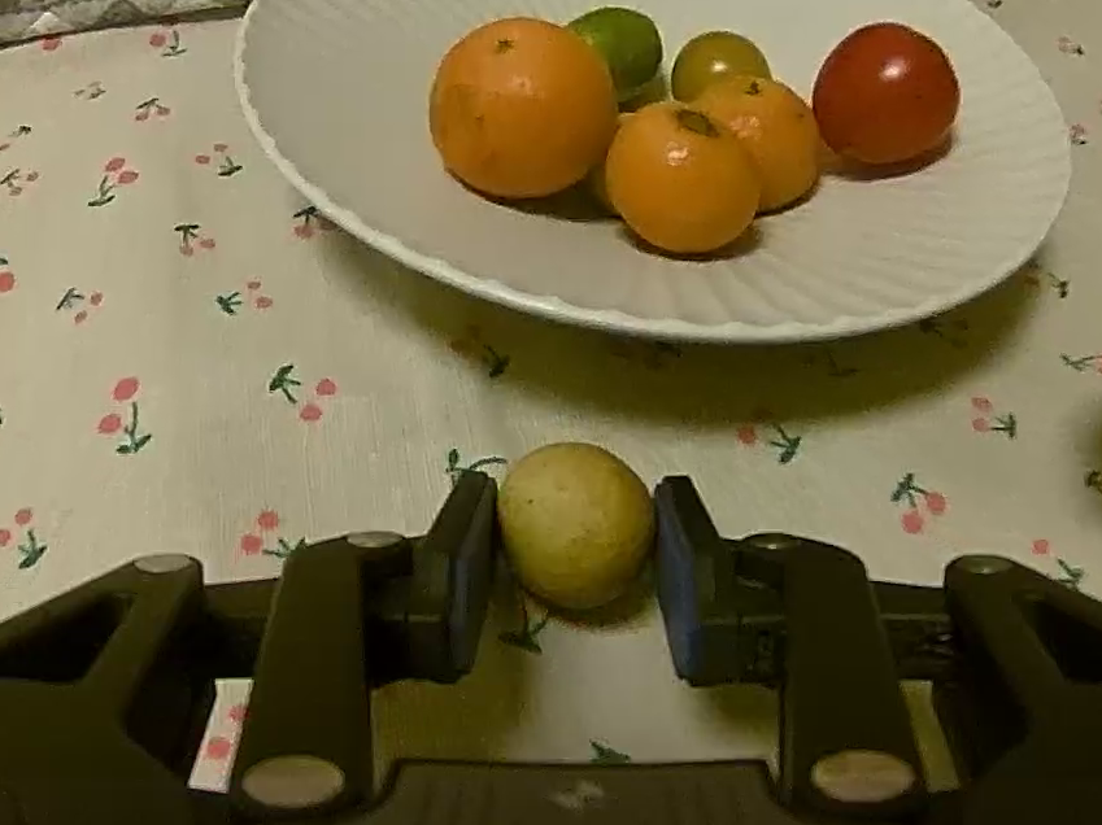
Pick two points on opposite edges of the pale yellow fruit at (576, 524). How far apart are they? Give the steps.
True size ≈ 2.7 cm
Edges: (576, 444), (576, 610)
Apparent size = 610 - 444 = 166 px
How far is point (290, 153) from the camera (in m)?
0.18
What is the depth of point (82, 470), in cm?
16.9
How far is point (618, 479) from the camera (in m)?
0.15
